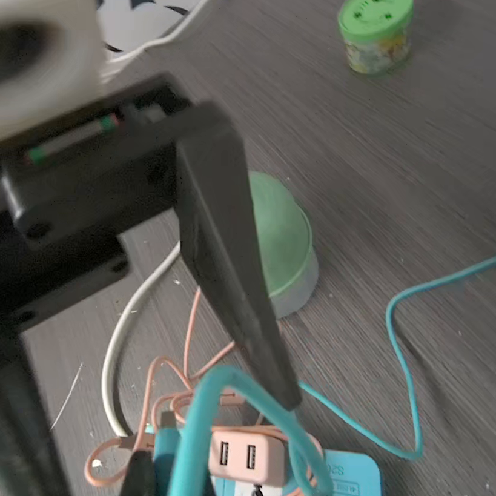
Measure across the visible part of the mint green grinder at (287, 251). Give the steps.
Physical size: about 10.8 cm
Opposite edges: (275, 179), (297, 309)
Apparent size = sqrt((297 - 275)^2 + (309 - 179)^2) = 132 px
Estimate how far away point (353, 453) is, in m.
0.265
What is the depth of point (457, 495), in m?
0.257
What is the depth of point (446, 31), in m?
0.425
